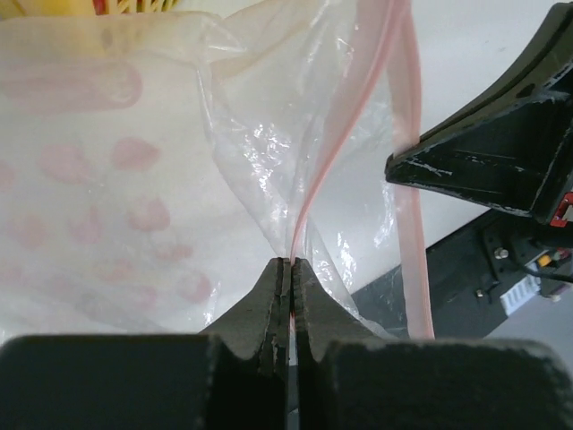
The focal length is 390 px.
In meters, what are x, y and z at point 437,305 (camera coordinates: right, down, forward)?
(0.167, 0.100, 0.423)

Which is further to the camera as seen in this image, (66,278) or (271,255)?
(271,255)

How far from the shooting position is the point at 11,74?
0.959ft

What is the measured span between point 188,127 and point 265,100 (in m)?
0.074

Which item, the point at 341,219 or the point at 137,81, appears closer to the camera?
the point at 137,81

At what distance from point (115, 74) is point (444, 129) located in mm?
256

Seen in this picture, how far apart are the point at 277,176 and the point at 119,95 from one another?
147mm

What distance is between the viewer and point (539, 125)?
19.4 cm

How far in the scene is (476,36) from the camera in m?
0.447

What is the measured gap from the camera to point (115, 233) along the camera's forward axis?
31.7 centimetres

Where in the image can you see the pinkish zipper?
(351, 116)

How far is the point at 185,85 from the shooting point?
335 mm

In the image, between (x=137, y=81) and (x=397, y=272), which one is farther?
(x=397, y=272)

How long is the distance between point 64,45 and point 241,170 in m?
0.167

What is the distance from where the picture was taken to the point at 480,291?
44.2 centimetres

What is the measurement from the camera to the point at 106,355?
33 millimetres

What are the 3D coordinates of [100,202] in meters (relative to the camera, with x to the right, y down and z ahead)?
(-0.148, -0.010, 0.313)

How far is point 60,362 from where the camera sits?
0.106 ft
